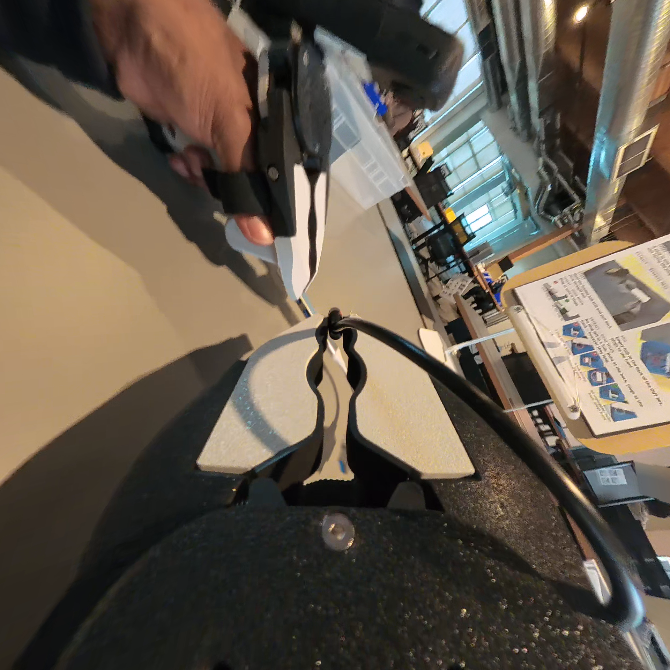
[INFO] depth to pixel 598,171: 376.0 centimeters
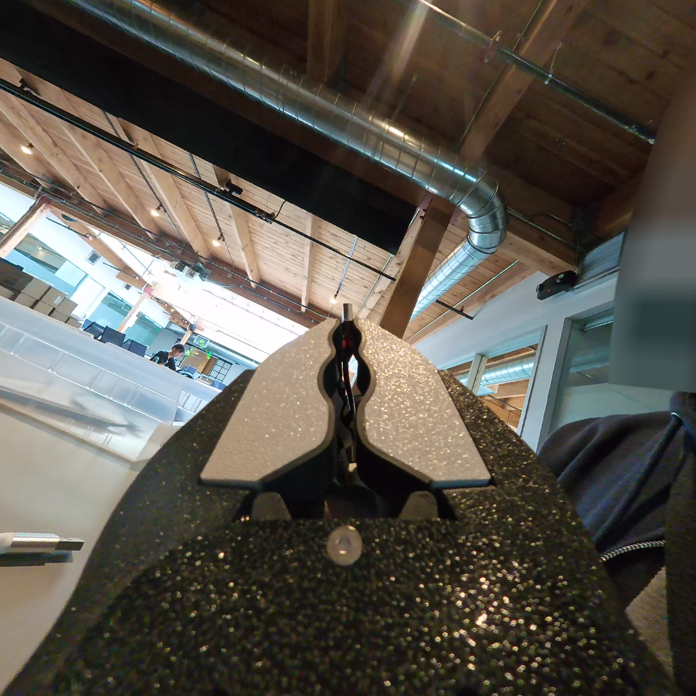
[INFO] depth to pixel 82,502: 21.2 centimeters
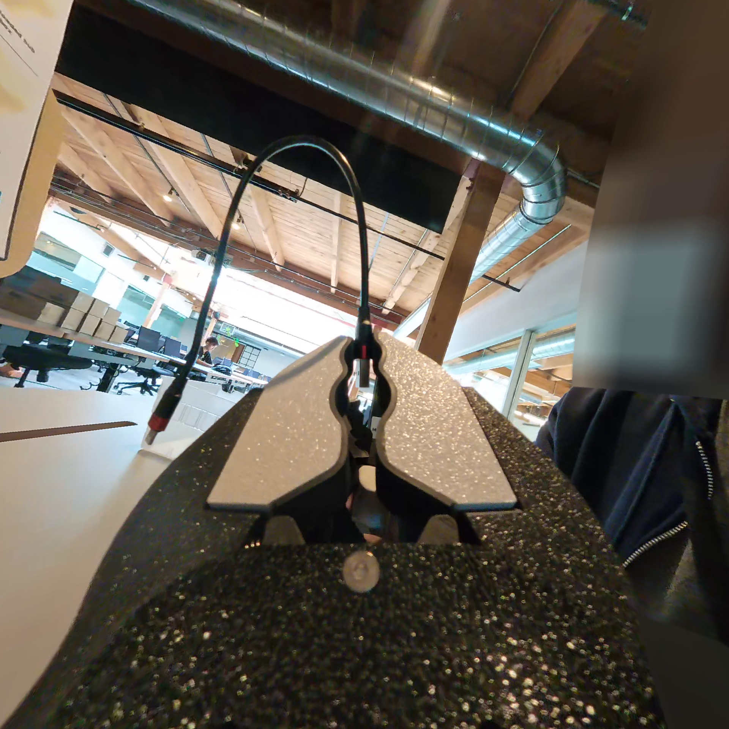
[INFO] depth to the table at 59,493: 25.5 centimeters
